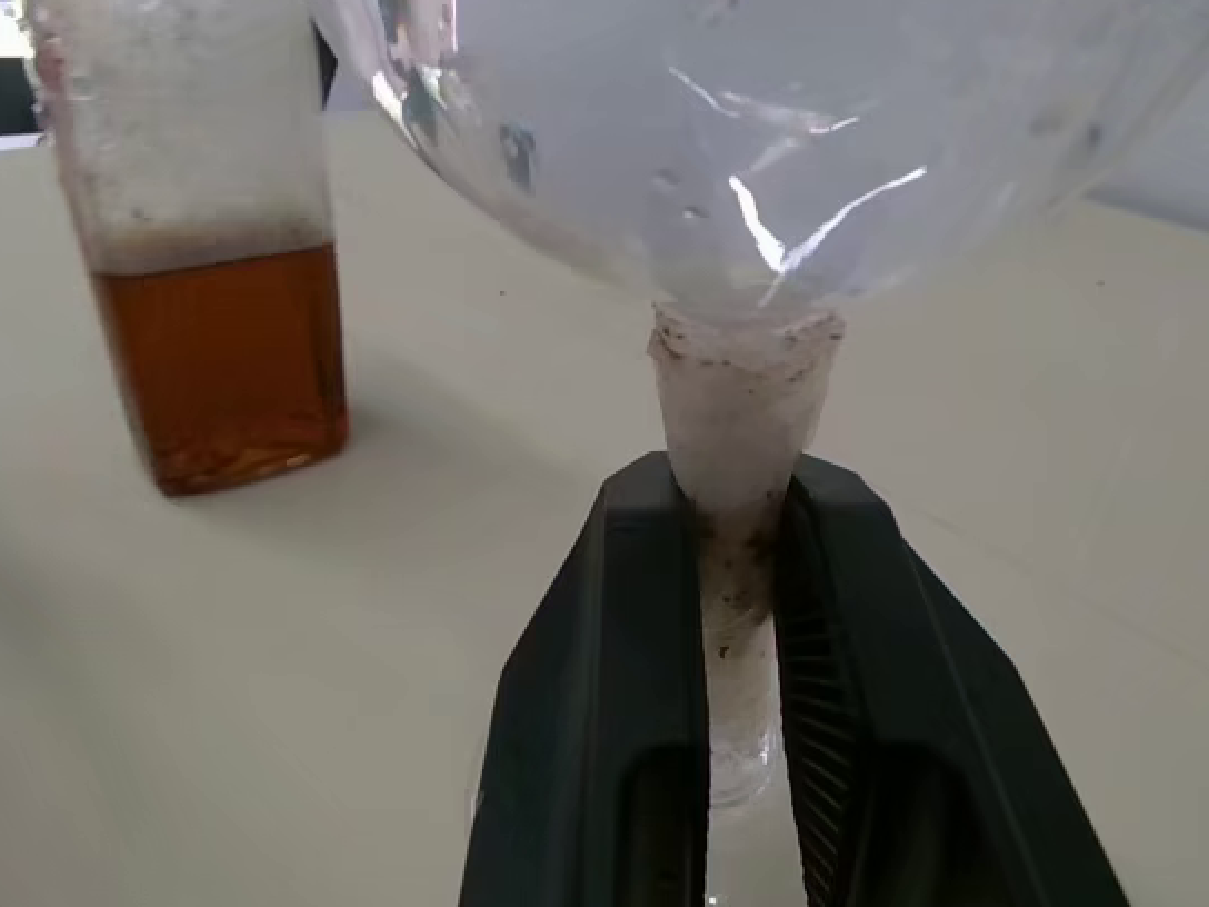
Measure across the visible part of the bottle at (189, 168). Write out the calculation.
Real size ≈ 6.0 cm
Opposite edges: (63, 188), (322, 148)
Size in the image = √((322 − 63)² + (188 − 148)²) = 262 px
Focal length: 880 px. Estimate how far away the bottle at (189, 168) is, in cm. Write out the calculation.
Distance = focal length × real size ÷ size in the image = 880 × 6.0 ÷ 262 = 20.2 cm
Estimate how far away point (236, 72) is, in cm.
20.4
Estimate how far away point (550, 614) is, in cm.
7.1
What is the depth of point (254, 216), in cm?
22.0
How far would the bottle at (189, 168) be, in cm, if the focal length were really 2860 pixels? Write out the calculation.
Distance = focal length × real size ÷ size in the image = 2860 × 6.0 ÷ 262 = 65.5 cm
